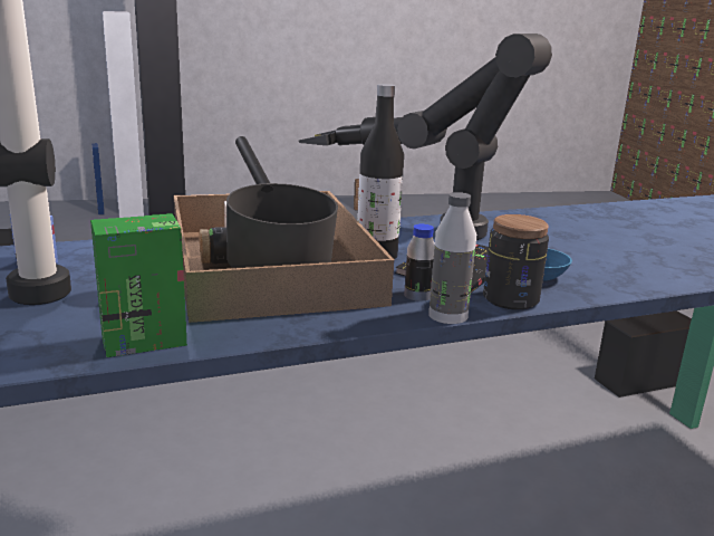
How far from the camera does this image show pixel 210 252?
3.798ft

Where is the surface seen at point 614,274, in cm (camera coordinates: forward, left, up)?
(123.3, -45.3, -1.1)

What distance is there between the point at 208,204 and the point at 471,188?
506 mm

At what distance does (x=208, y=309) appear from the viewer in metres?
0.982

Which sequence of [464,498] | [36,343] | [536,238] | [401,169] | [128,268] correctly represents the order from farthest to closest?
[464,498] → [401,169] → [536,238] → [36,343] → [128,268]

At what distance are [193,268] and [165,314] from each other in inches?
11.19

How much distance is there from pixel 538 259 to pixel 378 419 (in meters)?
1.391

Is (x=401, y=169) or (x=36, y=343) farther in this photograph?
(x=401, y=169)

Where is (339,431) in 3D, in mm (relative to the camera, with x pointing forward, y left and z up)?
(2243, 55, -524)

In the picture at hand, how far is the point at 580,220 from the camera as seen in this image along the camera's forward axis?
1537 millimetres

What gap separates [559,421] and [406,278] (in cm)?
148.6

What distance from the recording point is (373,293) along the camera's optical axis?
1046mm

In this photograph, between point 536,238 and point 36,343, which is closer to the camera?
point 36,343

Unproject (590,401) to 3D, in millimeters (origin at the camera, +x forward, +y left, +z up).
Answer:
(2480, -828, -472)

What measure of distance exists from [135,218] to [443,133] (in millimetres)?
769

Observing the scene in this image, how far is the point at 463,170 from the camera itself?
1.344 meters

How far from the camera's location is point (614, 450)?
86.96 inches

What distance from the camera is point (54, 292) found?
1018 millimetres

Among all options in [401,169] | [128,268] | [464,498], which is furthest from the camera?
[464,498]

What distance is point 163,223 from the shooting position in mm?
868

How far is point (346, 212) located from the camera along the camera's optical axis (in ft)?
4.131

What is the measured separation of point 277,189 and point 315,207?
2.71 inches

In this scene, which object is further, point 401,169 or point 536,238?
point 401,169
